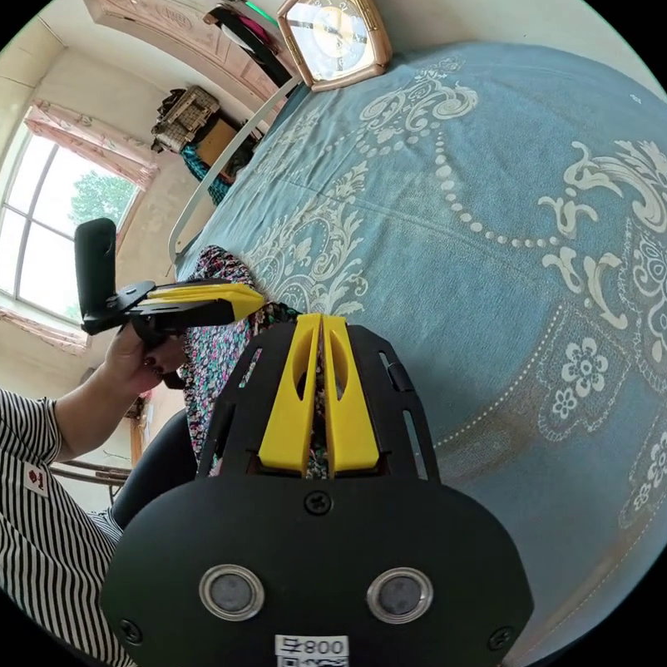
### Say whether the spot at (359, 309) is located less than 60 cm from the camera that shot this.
yes

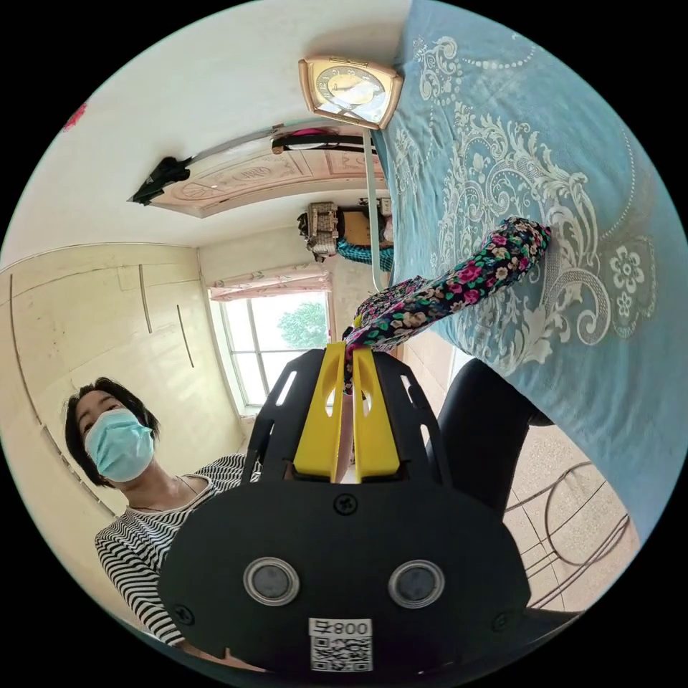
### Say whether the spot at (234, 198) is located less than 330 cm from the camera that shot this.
yes

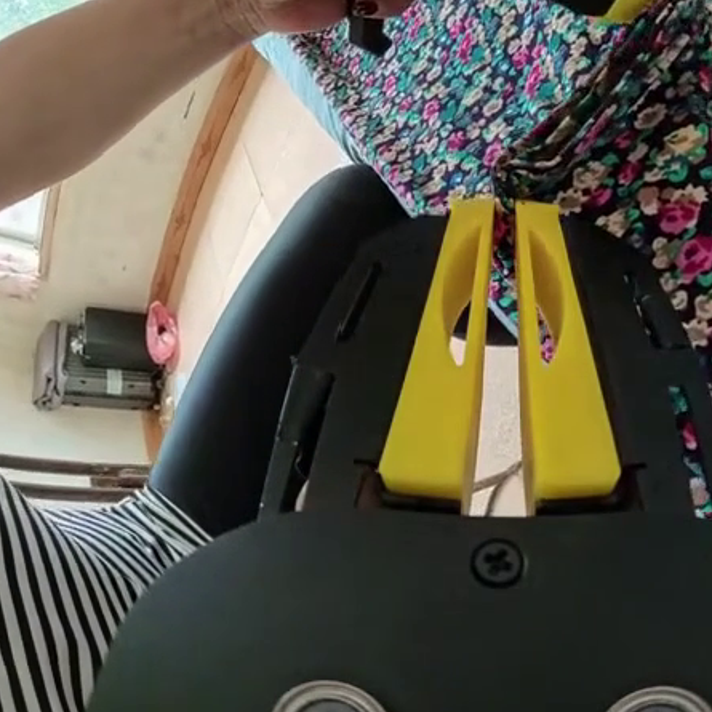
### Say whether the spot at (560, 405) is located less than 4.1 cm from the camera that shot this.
no

